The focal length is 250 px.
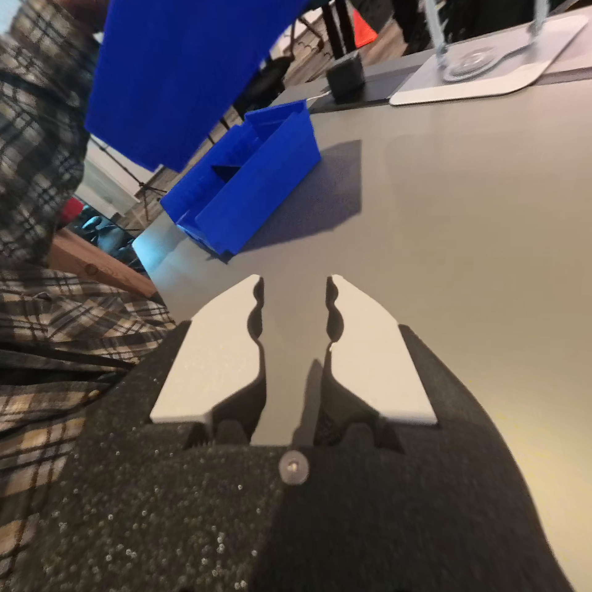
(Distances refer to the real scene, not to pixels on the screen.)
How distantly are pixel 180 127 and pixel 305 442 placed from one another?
355 mm

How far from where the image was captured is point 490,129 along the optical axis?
32.7 cm

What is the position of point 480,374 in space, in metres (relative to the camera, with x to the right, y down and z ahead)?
(0.147, 0.063, 0.197)

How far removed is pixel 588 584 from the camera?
0.130m

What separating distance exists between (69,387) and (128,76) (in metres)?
0.333

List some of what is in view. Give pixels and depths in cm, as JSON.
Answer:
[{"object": "plaid sleeve", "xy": [38, 160], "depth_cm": 34.8}, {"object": "grey table", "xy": [448, 224], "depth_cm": 28.2}]

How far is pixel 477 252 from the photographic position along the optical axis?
0.249 meters

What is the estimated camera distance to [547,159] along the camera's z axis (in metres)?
0.265

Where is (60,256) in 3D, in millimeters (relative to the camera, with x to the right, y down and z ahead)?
(-675, -112, 711)

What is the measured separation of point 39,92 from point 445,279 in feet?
1.772

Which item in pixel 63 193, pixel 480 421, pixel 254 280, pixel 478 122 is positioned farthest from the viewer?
pixel 63 193

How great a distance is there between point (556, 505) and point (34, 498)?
1.281 feet

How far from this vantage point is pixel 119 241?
85.39 inches

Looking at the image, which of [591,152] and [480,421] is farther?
[591,152]

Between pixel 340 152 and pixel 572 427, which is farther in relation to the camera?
pixel 340 152

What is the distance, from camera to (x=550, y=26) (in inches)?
14.57

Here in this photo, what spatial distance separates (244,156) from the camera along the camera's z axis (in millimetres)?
586

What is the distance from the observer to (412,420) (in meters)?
0.062
